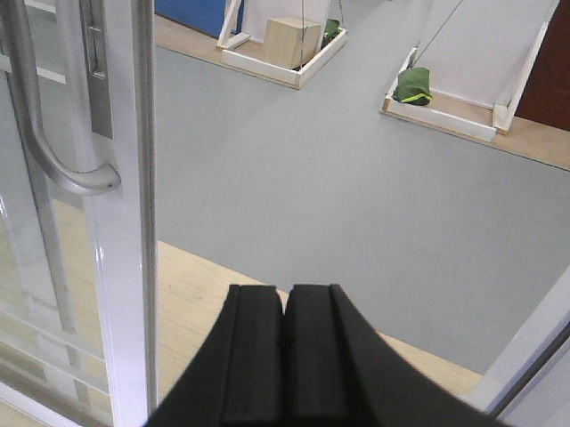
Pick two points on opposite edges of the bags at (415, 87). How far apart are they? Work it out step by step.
True span: about 19.3 cm
Edges: (396, 87), (429, 87)
Span in the image = 429 - 396 = 33 px
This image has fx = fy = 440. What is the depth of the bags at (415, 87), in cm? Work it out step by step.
Distance = focal length * true span / span in the image = 440 * 19.3 / 33 = 257.3 cm
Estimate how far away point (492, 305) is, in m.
1.50
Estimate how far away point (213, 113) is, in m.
2.27
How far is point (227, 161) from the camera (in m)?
1.94
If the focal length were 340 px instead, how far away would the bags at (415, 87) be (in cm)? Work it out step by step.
Distance = focal length * true span / span in the image = 340 * 19.3 / 33 = 198.8 cm
